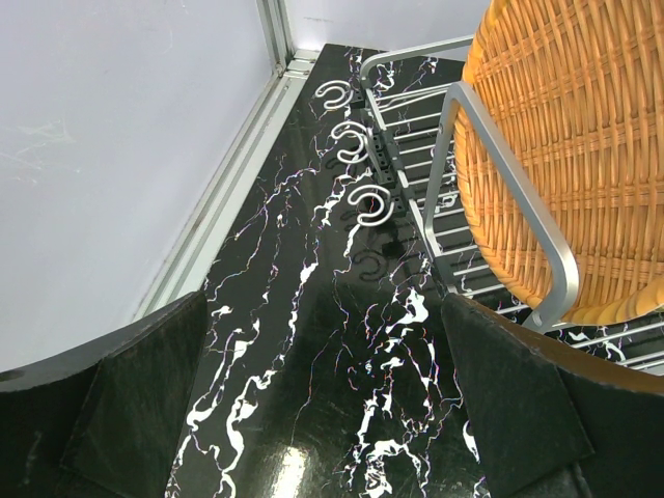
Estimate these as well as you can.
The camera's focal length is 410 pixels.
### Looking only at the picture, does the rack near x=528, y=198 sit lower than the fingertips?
no

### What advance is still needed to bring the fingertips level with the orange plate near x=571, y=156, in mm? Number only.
79

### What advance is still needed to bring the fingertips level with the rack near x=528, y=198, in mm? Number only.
62

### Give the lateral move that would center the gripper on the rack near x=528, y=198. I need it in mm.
right 94

